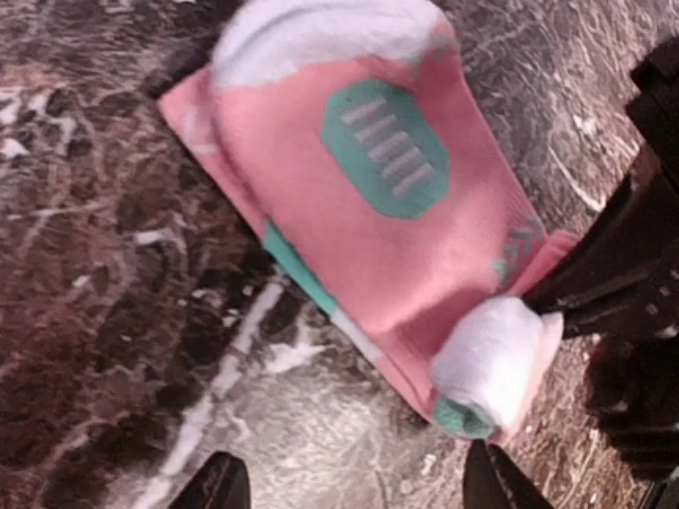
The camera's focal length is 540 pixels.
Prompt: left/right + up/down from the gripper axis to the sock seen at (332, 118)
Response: Left by 0.6 cm, then up by 3.4 cm.

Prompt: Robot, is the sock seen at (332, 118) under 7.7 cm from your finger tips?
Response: No.

